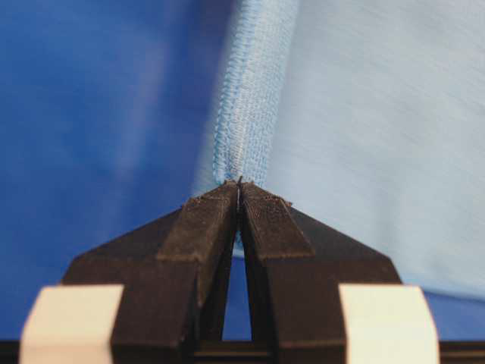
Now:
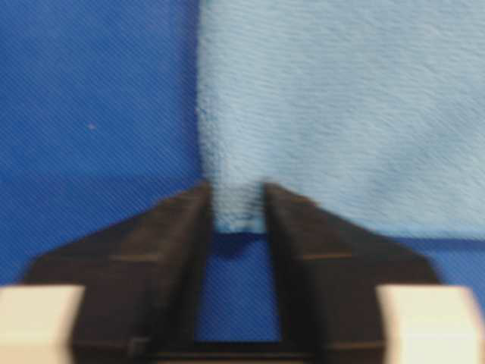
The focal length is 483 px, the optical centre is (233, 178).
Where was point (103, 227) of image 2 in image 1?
on the gripper
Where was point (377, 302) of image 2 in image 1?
on the gripper
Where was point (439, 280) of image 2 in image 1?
on the gripper
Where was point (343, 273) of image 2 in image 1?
on the gripper
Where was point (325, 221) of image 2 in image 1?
on the gripper
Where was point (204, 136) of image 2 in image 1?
moved
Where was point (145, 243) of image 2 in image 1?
on the gripper
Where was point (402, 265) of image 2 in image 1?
on the gripper
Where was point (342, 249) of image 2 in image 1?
on the gripper
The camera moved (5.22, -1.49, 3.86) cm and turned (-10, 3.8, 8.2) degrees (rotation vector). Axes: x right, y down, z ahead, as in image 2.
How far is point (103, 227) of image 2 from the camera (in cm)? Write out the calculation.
In image 1: it moves with the camera, so can't triangulate
Estimated depth ≈ 11.4 cm
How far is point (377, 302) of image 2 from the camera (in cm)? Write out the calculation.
In image 1: it moves with the camera, so can't triangulate
Estimated depth ≈ 8.9 cm
